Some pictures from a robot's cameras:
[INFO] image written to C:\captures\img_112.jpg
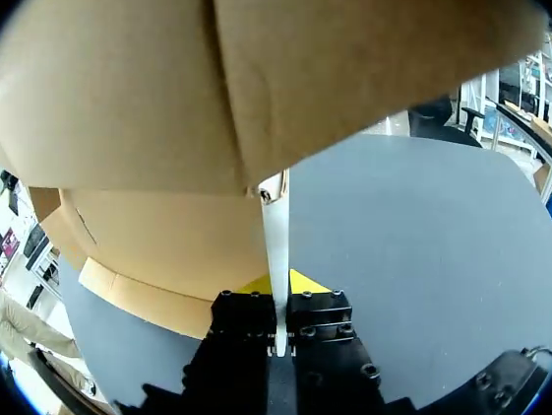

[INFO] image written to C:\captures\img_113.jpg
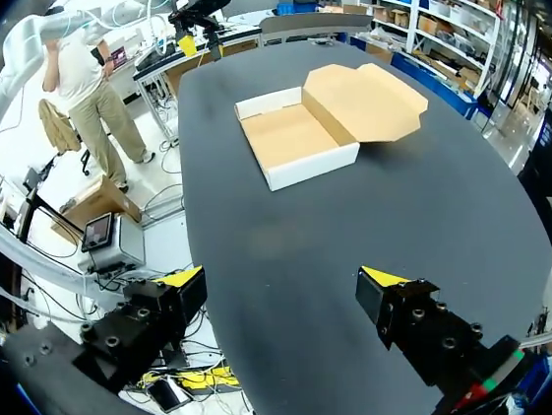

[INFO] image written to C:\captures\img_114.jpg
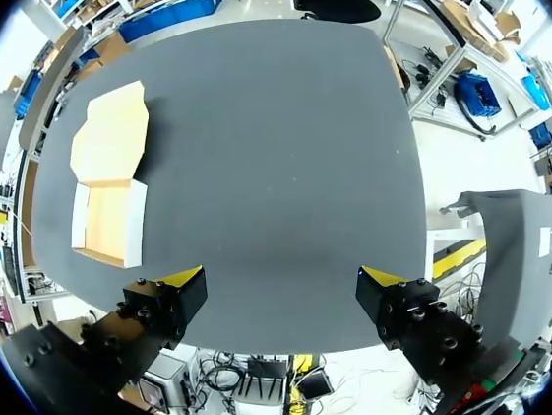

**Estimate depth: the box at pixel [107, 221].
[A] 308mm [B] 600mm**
A

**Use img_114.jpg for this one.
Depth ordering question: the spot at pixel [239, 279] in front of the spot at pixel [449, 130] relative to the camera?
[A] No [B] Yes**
B

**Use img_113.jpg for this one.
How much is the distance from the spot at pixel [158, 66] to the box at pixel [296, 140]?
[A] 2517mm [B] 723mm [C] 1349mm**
C

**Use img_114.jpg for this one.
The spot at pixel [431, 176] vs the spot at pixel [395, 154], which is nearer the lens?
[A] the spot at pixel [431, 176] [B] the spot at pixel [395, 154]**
B

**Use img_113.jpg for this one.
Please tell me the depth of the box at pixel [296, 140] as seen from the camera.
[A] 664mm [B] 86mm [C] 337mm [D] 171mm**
C

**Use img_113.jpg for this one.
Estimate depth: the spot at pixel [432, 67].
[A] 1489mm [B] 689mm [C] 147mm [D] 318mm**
A

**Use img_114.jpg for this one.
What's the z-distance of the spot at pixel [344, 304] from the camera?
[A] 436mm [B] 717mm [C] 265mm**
C

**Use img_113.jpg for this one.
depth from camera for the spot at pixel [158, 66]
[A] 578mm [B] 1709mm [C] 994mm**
C

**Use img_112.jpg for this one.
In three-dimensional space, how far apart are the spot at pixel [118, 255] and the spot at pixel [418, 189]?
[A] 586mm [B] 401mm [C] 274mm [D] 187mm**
B

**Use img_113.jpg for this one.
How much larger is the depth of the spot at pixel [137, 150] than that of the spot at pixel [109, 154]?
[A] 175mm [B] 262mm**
B

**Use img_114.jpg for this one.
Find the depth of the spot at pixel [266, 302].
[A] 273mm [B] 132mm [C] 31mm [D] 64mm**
A

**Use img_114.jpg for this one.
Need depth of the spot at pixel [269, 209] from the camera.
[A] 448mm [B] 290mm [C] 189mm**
B

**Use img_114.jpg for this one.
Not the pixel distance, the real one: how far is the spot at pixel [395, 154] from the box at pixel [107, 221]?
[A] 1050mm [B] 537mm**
B

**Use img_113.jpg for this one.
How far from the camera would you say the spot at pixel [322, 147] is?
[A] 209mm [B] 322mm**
B

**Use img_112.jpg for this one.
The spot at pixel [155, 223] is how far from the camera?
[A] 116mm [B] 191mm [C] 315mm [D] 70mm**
A

